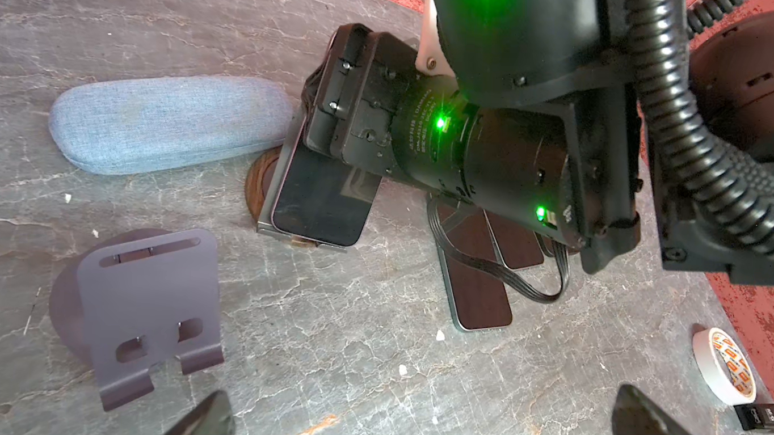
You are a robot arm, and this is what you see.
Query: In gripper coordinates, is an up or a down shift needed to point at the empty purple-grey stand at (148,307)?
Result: Down
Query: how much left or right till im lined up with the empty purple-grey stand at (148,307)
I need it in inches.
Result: Left 5.6 in
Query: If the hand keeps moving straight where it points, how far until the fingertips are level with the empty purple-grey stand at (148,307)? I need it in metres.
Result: Around 0.094 m
